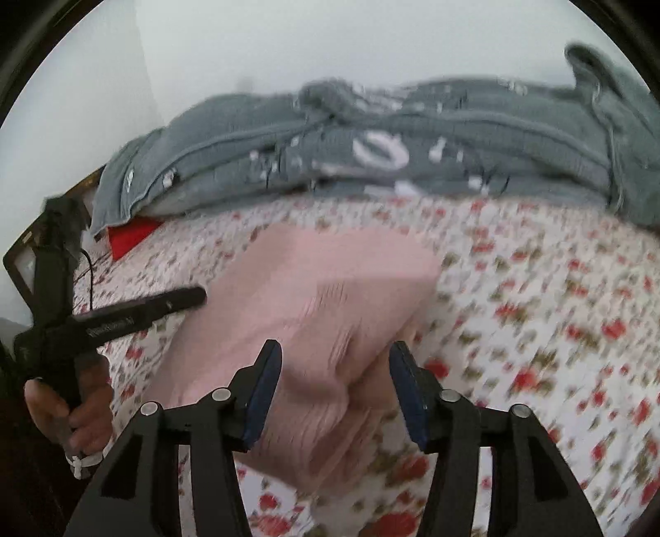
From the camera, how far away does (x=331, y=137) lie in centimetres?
40.3

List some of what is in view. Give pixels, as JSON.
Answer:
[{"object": "pink garment", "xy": [330, 306]}]

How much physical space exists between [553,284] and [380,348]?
20.4 cm

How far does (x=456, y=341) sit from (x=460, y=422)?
0.134 m

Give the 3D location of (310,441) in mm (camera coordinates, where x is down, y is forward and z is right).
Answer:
(75, 102, -12)

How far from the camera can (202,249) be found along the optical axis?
44.2 centimetres

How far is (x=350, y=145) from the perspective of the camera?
0.392 m

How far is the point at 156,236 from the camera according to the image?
2.161 ft

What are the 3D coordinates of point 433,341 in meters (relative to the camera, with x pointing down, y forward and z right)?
(0.048, 0.188, 0.078)

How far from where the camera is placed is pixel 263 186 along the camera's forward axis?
0.510 metres

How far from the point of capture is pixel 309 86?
399 millimetres

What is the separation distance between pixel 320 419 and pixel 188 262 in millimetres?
415

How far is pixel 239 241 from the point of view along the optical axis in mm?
435

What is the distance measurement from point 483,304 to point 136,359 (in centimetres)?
40.8

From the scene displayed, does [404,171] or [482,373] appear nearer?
[482,373]

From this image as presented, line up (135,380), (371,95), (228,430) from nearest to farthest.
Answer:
(228,430) → (135,380) → (371,95)

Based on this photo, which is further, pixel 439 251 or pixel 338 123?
pixel 338 123

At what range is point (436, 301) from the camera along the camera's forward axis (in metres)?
0.224
